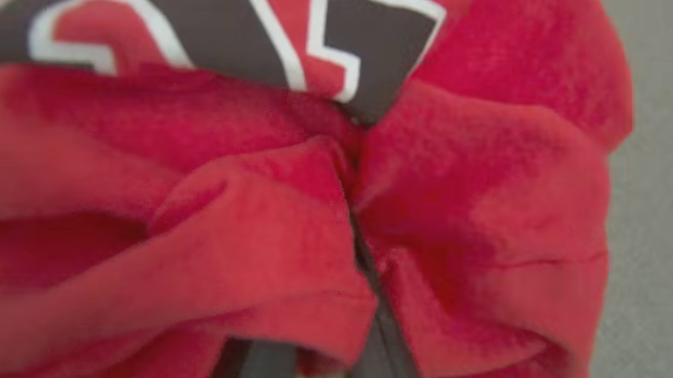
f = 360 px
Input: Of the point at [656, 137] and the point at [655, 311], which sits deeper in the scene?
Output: The point at [656, 137]
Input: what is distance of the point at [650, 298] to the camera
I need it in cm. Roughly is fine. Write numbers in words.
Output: Thirteen centimetres
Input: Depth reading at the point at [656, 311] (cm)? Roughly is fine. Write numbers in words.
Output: Thirteen centimetres
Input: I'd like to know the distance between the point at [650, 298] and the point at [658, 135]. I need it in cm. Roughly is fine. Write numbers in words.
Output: Nine centimetres
